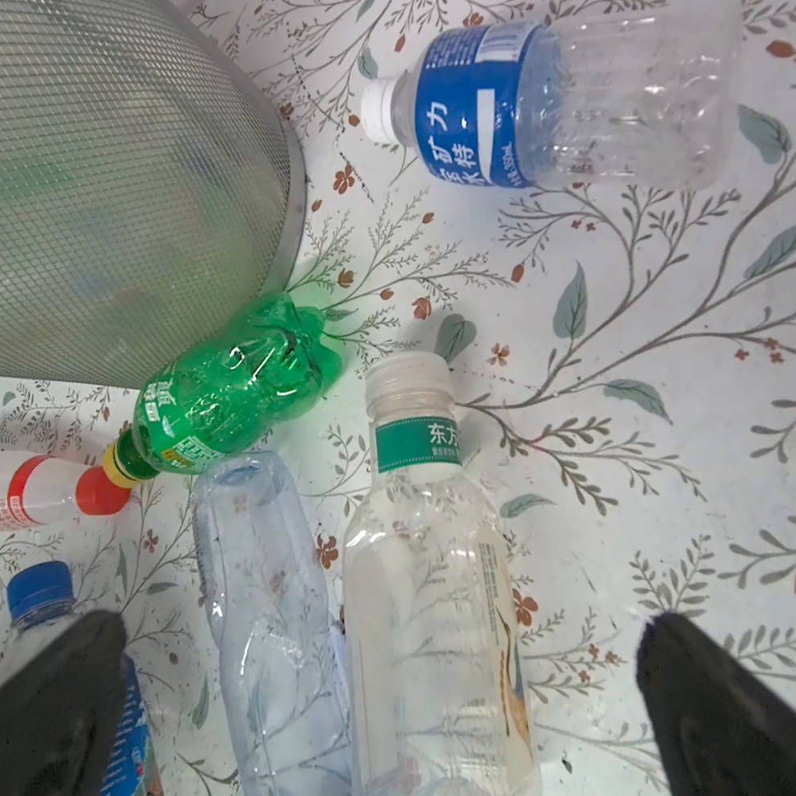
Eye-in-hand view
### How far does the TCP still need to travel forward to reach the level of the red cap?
8.6 inches

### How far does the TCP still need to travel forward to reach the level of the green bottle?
7.0 inches

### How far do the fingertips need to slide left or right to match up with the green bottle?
Left: 2.6 inches

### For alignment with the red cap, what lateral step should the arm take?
Left: 7.7 inches

